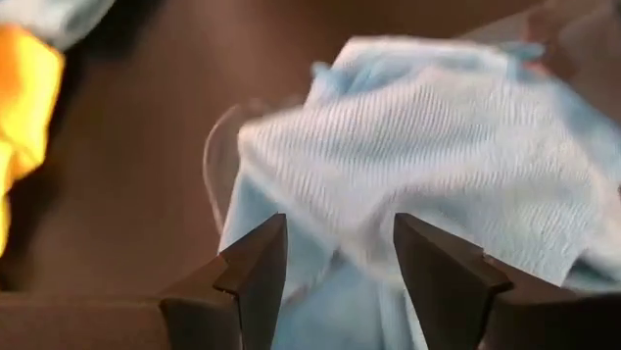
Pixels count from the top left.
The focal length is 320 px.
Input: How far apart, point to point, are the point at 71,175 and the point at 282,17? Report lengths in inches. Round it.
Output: 9 inches.
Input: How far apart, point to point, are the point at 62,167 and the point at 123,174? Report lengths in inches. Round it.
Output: 2 inches.
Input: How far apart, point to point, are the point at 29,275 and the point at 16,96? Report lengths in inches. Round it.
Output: 6 inches.
